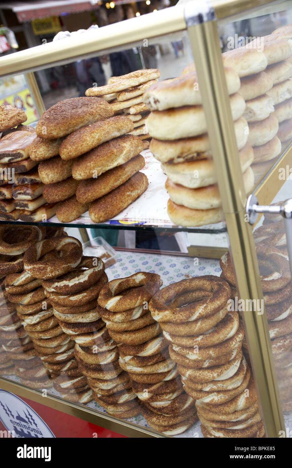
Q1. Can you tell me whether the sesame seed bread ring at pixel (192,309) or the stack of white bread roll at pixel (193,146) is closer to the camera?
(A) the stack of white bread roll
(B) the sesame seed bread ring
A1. (A) the stack of white bread roll

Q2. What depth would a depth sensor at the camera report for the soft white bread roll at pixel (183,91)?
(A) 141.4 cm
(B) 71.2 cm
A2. (B) 71.2 cm

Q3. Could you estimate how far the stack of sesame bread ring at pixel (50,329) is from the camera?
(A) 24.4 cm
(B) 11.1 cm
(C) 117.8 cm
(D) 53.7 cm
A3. (C) 117.8 cm

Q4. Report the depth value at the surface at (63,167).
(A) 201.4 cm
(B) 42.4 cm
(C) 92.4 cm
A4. (C) 92.4 cm

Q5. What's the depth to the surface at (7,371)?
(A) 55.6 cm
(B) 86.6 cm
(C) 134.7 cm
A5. (C) 134.7 cm

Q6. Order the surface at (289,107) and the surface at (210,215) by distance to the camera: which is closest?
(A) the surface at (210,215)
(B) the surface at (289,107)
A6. (A) the surface at (210,215)

